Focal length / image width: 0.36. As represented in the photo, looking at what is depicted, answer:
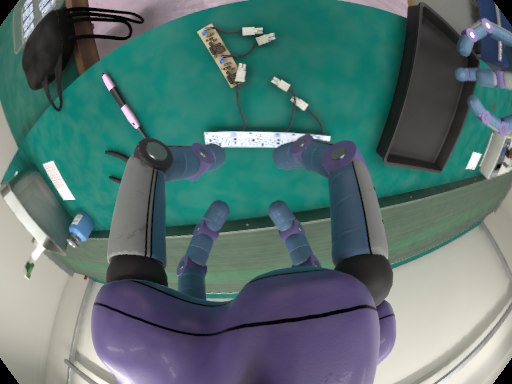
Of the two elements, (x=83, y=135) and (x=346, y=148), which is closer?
(x=346, y=148)

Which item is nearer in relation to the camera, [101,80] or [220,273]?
[101,80]

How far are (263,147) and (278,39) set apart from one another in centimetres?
16.0

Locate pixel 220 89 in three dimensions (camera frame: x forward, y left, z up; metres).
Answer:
(0.214, 0.047, 0.136)

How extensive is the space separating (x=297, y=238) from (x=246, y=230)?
0.205m

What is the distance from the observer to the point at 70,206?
1.149ft

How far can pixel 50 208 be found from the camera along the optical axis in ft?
0.953

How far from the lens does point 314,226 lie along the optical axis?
14.30 inches

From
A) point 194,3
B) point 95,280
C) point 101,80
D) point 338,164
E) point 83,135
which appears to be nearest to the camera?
point 338,164

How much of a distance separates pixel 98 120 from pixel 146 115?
0.106 metres

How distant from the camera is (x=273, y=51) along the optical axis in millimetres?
182

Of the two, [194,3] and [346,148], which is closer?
[346,148]

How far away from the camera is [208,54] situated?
0.594ft

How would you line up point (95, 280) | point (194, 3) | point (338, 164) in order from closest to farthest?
point (338, 164) → point (194, 3) → point (95, 280)

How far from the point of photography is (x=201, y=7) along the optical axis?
0.538 metres

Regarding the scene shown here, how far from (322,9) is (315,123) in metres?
0.170

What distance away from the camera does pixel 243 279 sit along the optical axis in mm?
535

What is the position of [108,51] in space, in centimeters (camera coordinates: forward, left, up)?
(58.6, 85.1, 81.1)

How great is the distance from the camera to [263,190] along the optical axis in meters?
0.332

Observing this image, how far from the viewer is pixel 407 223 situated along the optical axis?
1.280ft

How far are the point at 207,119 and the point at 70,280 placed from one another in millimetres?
1840

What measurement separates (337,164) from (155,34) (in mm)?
265

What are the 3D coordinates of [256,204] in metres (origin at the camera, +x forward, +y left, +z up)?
(0.355, -0.001, -0.024)
